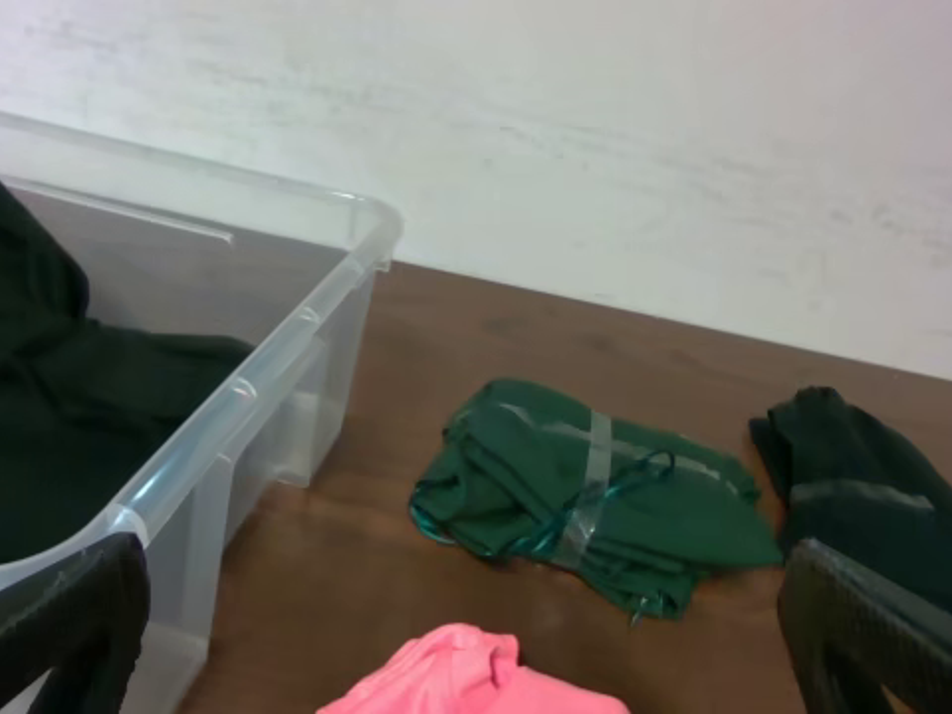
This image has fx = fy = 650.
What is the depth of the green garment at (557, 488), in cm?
31.5
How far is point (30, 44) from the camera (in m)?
0.566
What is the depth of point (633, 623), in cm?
30.8
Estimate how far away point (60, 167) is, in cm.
36.0
